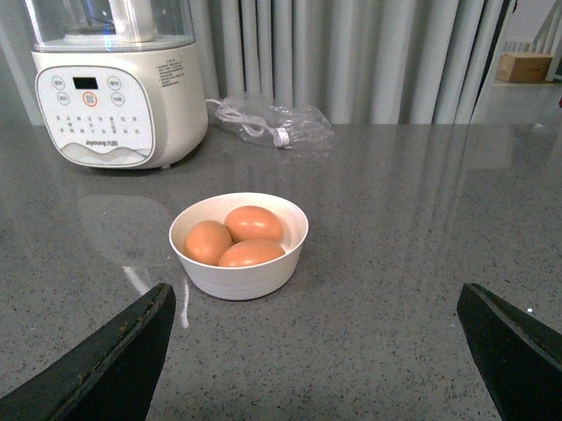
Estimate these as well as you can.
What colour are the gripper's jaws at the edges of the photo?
Black or very dark grey.

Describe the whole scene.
A white bowl holding several brown eggs sits on a dark grey speckled surface, with two gripper jaws reaching in from the lower corners. Behind it on the left is a white appliance with buttons and a clear upper part, and next to that is a clear plastic bag with a white cord and plug. A pale panel with vertical grooves runs along the back, and a small brown box is at the upper right.

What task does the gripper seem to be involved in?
It seems to be handling eggs in a bowl, perhaps to pick them up or put them in.

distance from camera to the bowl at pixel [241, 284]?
26.7 centimetres

